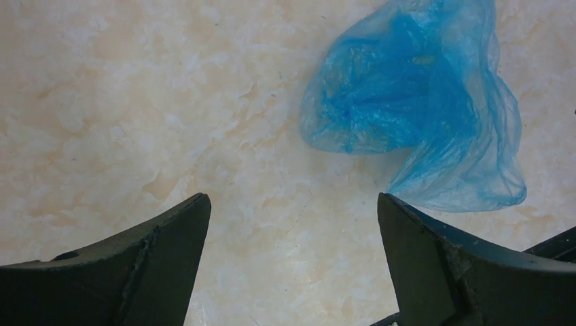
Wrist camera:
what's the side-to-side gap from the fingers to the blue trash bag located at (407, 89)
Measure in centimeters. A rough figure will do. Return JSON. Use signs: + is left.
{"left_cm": -12}
